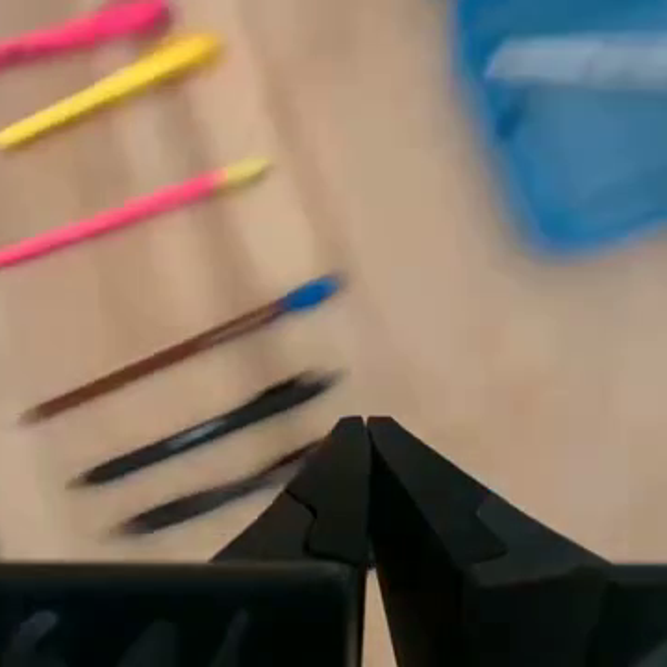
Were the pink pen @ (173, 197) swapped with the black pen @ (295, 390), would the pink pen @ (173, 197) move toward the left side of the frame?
no
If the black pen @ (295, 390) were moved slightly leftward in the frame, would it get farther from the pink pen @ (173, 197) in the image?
no
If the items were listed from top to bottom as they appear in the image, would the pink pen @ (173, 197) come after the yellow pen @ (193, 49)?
yes
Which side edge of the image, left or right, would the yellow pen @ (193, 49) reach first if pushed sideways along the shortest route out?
left
